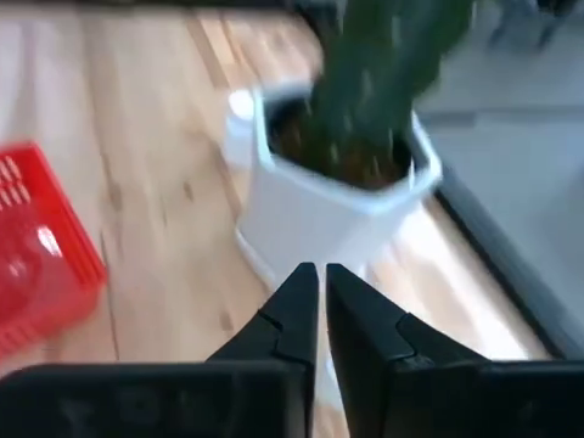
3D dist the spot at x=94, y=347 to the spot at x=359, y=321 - 0.27 metres
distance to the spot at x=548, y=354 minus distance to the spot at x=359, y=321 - 0.30 metres
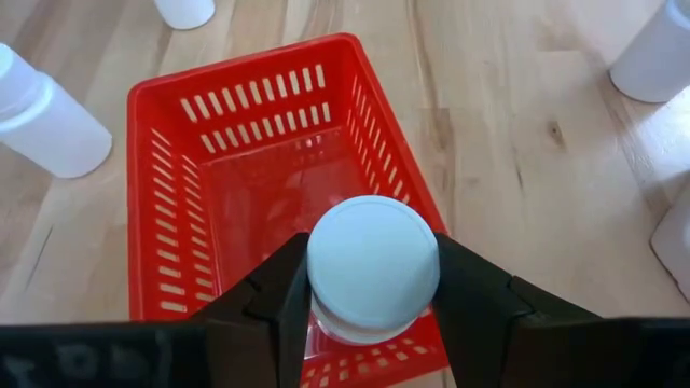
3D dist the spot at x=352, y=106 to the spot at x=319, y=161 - 0.04 metres
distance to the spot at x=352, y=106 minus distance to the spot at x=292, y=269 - 0.11 metres
